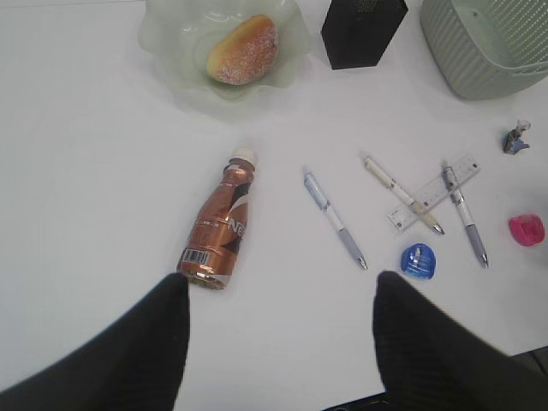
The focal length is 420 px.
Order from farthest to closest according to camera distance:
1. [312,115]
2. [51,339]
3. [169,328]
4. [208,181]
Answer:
1. [312,115]
2. [208,181]
3. [51,339]
4. [169,328]

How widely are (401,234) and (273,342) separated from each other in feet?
0.683

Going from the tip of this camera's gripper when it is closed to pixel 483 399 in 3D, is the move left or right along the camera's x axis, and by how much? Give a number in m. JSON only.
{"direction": "right", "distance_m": 0.029}

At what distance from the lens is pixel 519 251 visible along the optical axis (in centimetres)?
55.2

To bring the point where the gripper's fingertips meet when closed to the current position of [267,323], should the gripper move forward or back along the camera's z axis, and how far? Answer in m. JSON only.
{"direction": "forward", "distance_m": 0.349}

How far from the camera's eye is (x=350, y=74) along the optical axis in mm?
620

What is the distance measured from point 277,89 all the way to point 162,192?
0.217 meters

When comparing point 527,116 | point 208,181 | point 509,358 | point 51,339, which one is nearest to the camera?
point 509,358

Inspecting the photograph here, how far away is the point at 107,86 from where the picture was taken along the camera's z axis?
55.2 centimetres

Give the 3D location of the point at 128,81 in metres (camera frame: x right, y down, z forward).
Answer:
(-0.193, -0.145, 0.559)

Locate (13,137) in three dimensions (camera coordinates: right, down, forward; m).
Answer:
(-0.312, -0.065, 0.507)

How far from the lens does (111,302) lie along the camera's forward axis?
45.4cm

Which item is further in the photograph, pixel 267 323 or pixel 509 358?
pixel 267 323

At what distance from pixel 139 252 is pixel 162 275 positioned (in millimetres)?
37

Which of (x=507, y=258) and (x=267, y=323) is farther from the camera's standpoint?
(x=507, y=258)

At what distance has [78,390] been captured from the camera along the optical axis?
0.066m

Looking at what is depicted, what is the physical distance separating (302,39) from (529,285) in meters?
0.430

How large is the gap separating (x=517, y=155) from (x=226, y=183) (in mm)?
426

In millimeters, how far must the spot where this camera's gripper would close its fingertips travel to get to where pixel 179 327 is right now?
30

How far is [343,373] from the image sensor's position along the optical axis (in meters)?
0.463

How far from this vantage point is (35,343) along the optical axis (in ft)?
1.408

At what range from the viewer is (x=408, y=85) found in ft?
2.061

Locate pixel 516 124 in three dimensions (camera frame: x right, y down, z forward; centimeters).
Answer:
(35.8, -10.0, 63.0)

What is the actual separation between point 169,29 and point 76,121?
171mm

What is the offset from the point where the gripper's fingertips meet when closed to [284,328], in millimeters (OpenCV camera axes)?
(9, 121, 350)

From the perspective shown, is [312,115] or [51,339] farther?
[312,115]

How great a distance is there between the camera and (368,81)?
620 millimetres
